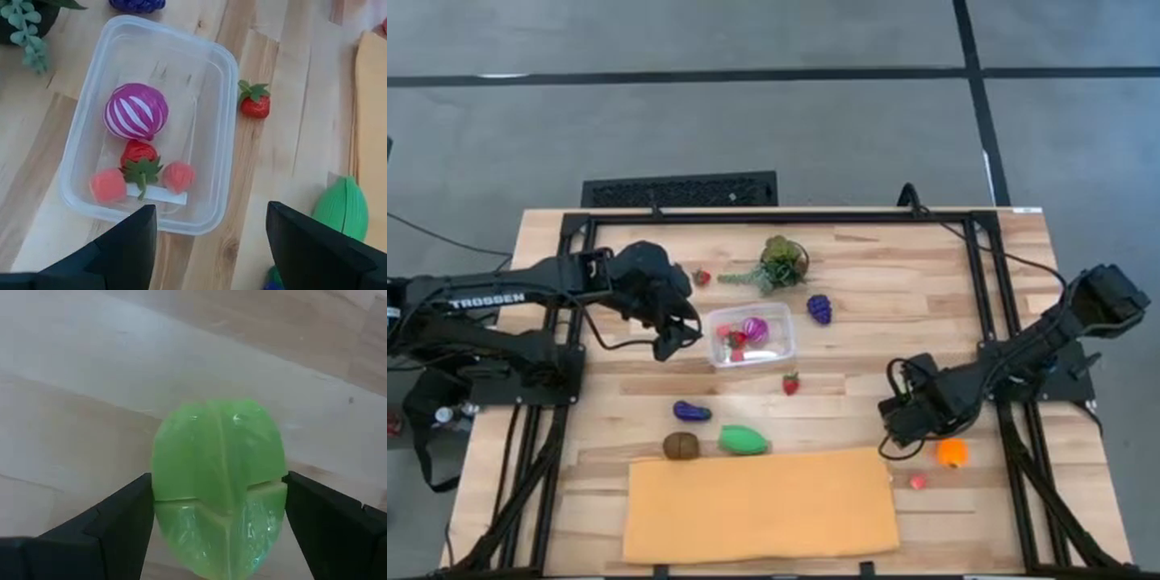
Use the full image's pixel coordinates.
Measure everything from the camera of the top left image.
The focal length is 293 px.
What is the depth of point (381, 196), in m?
0.322
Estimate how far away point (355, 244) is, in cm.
7.1
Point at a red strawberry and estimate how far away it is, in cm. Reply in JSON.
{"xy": [139, 155], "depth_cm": 23.6}
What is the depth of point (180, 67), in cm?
31.2
